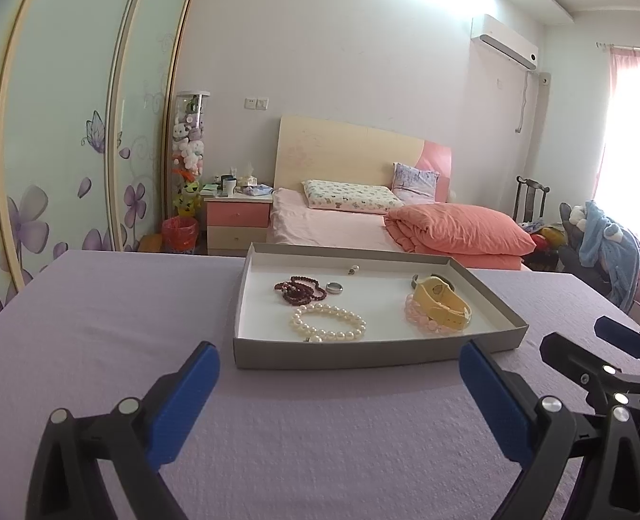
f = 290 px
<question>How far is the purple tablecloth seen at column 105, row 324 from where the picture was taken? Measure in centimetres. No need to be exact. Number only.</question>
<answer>25</answer>
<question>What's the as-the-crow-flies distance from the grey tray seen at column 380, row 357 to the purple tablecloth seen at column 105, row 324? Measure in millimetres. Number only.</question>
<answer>288</answer>
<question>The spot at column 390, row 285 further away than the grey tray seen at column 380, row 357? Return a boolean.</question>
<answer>true</answer>
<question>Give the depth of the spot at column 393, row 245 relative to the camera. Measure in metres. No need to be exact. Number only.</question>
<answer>1.44</answer>
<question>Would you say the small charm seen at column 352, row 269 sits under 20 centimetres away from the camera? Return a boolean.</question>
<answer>false</answer>
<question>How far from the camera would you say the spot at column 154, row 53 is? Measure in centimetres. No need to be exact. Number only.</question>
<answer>127</answer>
